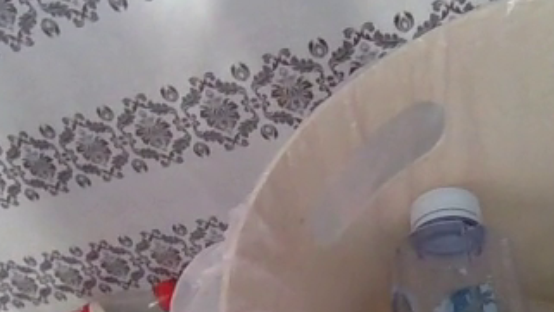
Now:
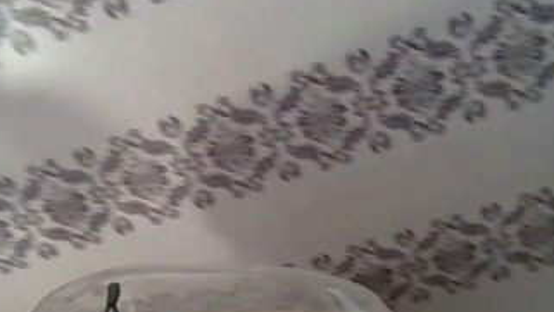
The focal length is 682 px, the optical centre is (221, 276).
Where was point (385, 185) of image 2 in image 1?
out of view
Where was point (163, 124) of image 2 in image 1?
out of view
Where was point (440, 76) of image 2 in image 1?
out of view
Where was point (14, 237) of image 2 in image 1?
out of view
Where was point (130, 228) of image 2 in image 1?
out of view
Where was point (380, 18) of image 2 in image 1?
out of view
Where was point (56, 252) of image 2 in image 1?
out of view
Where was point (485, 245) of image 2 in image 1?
out of view
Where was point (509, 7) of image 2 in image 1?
out of view
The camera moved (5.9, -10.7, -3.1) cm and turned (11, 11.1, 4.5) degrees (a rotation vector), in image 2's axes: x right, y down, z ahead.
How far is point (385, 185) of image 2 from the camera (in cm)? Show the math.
In image 1: out of view, so can't triangulate
Estimated depth ≈ 44.7 cm
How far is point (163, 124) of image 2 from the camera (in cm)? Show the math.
In image 1: out of view, so can't triangulate
Estimated depth ≈ 42.2 cm
